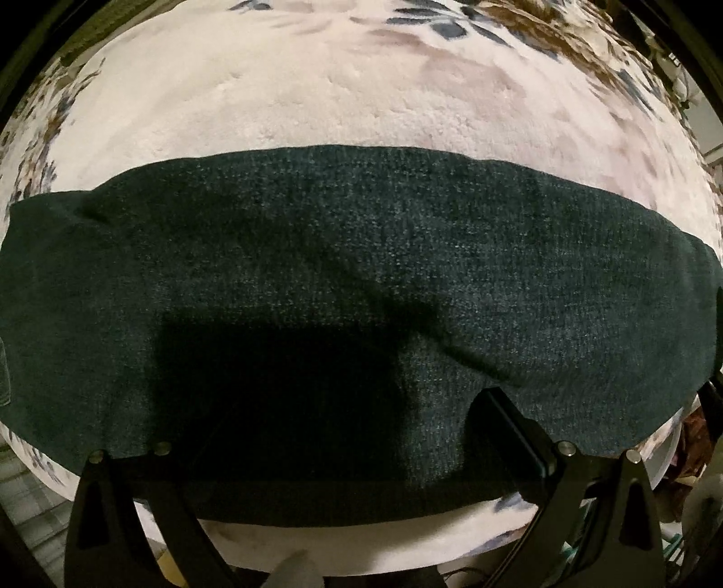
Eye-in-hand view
Prompt: Depth to the pale flowered blanket near (343, 91), please. (in inches)
Response: About 4.8 inches.

Prompt: Depth to the spot at (523, 97), please. (in inches)
Response: About 5.3 inches.

Prompt: Depth to the spot at (539, 140), please. (in inches)
Response: About 5.3 inches.

Prompt: Depth to the spot at (575, 149), please. (in inches)
Response: About 5.4 inches.

Prompt: Depth to the spot at (463, 350), please. (in inches)
Response: About 4.5 inches.

Prompt: Depth to the spot at (448, 324), please. (in inches)
Response: About 4.5 inches.

